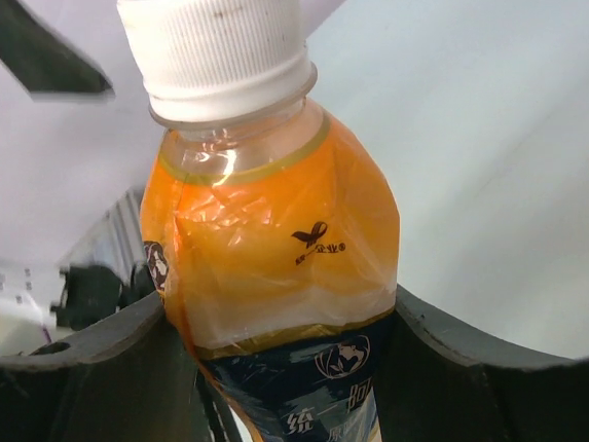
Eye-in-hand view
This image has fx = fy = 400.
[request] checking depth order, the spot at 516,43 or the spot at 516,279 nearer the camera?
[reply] The spot at 516,279.
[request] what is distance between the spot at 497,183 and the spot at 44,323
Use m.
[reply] 0.548 m.
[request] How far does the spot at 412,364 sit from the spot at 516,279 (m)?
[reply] 0.343 m.
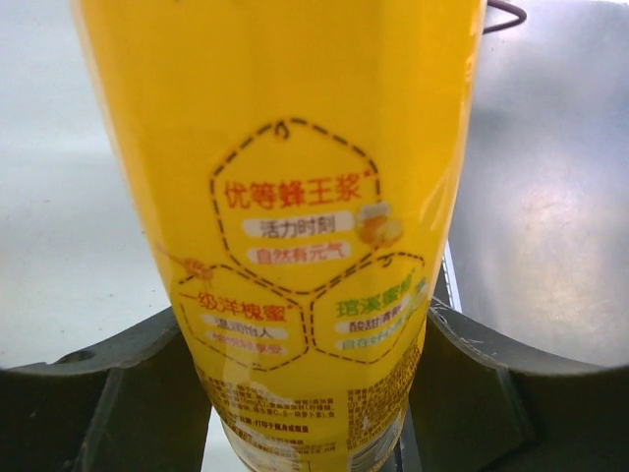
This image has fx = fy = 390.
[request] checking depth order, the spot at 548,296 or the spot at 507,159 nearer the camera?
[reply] The spot at 548,296.
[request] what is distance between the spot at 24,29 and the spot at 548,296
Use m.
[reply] 0.636 m.
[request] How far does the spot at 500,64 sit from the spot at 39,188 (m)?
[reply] 0.550 m.
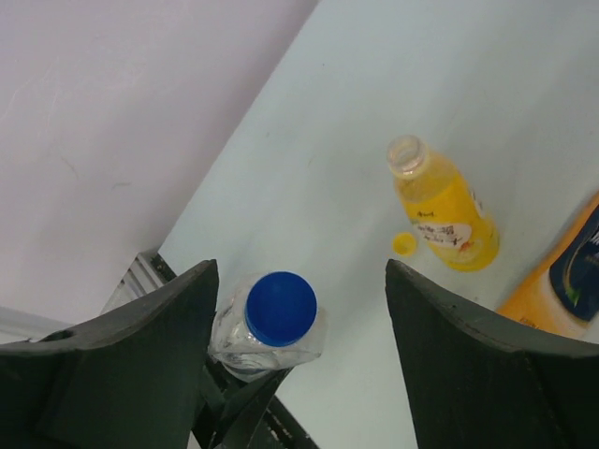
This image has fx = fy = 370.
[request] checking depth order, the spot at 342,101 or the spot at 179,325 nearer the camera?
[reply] The spot at 179,325.
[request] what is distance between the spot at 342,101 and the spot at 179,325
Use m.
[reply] 0.584 m.
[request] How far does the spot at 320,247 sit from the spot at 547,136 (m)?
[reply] 0.315 m.
